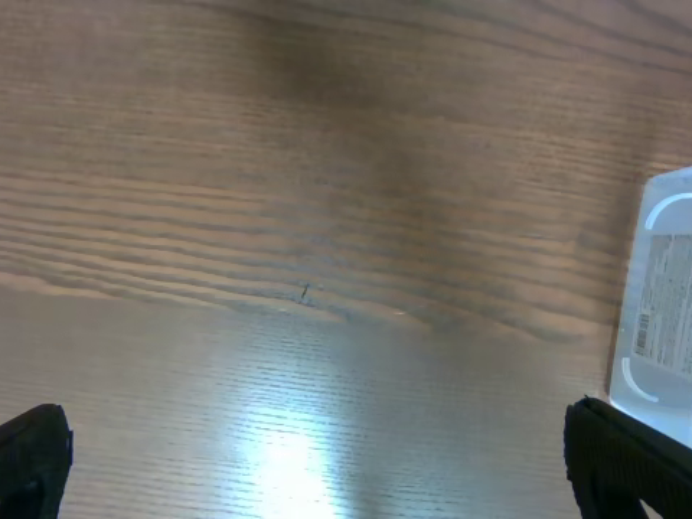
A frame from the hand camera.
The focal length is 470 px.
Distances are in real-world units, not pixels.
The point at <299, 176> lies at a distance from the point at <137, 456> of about 0.22m.
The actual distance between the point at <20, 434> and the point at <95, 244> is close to 0.26m.
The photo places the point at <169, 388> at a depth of 0.31m.
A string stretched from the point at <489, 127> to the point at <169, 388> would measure 0.28m.
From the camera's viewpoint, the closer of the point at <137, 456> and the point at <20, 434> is the point at <20, 434>.
